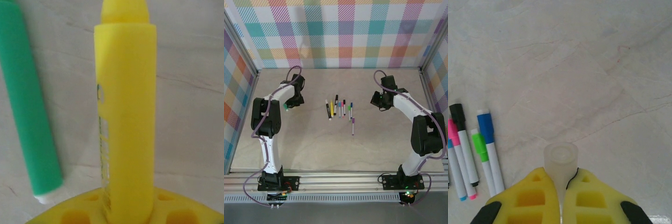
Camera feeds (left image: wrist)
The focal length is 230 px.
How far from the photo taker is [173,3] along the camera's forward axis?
101 mm

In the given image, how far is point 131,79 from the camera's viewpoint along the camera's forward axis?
1.97 inches

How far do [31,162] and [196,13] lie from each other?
0.104 meters

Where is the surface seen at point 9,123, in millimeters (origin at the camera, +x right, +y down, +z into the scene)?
(-57, 6, 129)

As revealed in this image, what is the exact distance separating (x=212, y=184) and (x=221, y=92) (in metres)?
0.045

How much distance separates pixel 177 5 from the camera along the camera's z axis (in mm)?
101

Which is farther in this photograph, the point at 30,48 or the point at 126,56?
the point at 30,48

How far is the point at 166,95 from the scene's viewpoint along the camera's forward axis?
10.7cm

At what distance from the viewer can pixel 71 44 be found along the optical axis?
4.51 inches

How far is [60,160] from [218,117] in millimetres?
84

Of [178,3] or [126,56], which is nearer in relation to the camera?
[126,56]

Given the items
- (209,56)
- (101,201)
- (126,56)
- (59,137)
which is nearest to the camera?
(126,56)

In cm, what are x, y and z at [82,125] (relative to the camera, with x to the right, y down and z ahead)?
(-1.5, 0.7, 11.9)

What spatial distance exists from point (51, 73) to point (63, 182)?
0.059 metres

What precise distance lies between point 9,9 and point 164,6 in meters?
0.072

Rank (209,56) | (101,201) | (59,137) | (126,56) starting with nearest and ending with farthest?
(126,56) → (101,201) → (209,56) → (59,137)

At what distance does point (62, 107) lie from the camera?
12.0 cm

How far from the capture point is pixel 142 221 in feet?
0.200

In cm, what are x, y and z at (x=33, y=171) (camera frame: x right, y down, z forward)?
(-3.8, 2.9, 11.2)

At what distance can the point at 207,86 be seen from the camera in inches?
4.00

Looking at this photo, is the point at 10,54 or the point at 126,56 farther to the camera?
the point at 10,54

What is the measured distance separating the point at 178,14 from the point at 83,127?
0.234 ft

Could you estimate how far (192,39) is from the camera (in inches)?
3.96
